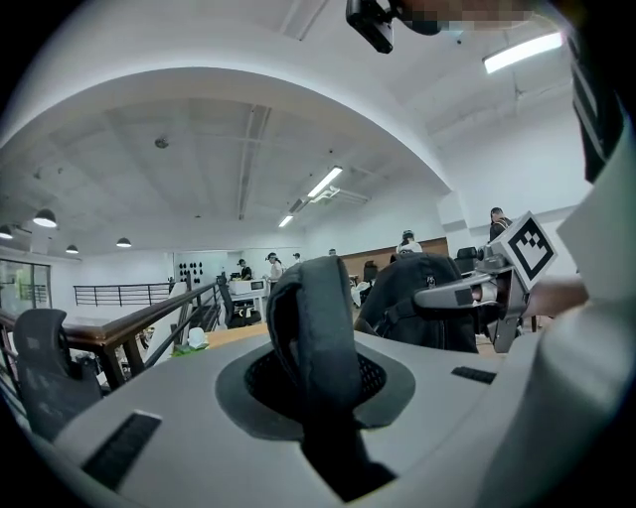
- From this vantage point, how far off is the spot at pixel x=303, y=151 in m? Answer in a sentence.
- The depth of the spot at pixel x=303, y=151 is 2.22 m.
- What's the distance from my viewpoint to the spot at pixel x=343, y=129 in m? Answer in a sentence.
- The range from the camera to the spot at pixel x=343, y=129 is 0.94 m.
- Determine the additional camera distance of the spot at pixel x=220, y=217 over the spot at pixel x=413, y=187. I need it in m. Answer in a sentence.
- The camera's distance to the spot at pixel x=220, y=217 is greater than its distance to the spot at pixel x=413, y=187 by 2.33 m.
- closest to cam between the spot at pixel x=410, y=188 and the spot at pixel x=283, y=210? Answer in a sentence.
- Comparing the spot at pixel x=410, y=188 and the spot at pixel x=283, y=210, the smaller distance from the camera belongs to the spot at pixel x=410, y=188.
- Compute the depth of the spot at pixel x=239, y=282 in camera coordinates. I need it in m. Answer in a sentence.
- Judging by eye, the spot at pixel x=239, y=282 is 2.65 m from the camera.
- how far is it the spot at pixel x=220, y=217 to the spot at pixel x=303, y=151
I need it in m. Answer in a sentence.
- The distance from the spot at pixel x=220, y=217 to the spot at pixel x=303, y=151 is 4.52 m.
